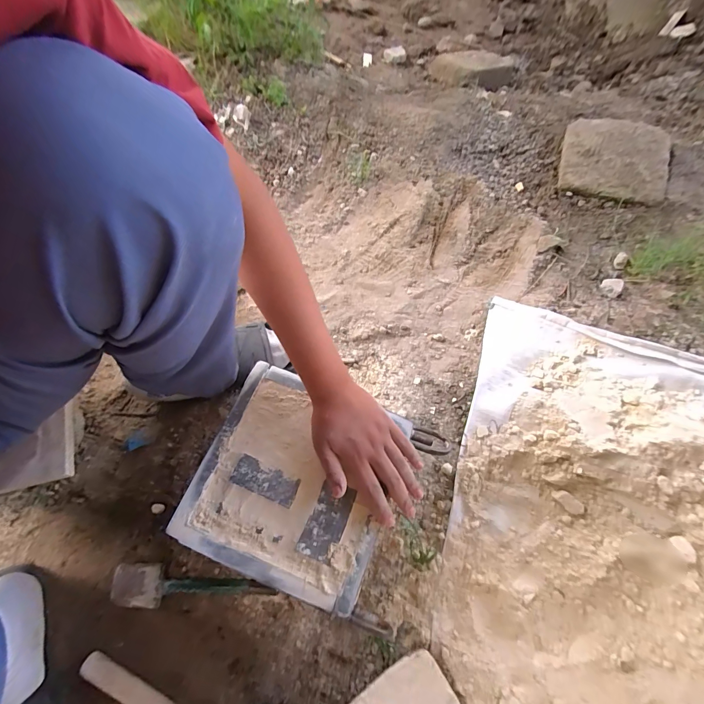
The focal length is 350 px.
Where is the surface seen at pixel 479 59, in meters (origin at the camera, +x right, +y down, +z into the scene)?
(0.424, -0.975, 1.158)

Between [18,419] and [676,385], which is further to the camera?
[676,385]

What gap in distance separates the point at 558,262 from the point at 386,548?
62.1 centimetres

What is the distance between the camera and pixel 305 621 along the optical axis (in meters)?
0.495

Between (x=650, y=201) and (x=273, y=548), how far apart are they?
3.072 ft

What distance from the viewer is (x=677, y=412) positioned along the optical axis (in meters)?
0.563

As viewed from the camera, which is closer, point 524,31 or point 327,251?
point 327,251

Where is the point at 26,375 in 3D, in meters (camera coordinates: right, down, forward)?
(-0.248, 0.018, 0.265)

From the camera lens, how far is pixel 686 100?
0.921m

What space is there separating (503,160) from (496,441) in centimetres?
67.0

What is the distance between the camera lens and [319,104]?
84.2 centimetres

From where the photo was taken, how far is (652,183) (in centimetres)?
71.1

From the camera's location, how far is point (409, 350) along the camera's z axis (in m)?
0.651

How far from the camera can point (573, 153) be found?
2.472 feet

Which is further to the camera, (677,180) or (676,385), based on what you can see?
(677,180)

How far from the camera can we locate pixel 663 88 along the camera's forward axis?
96.3cm

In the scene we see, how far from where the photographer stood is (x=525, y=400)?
1.914 feet

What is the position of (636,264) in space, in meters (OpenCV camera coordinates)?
(0.566, -0.174, 0.691)

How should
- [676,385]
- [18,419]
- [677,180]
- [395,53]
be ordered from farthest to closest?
1. [395,53]
2. [677,180]
3. [676,385]
4. [18,419]

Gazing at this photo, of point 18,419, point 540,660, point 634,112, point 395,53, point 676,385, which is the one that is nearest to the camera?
point 18,419

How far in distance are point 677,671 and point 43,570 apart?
35.03 inches

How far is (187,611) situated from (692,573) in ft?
2.324

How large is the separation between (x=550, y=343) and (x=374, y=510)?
0.442 meters
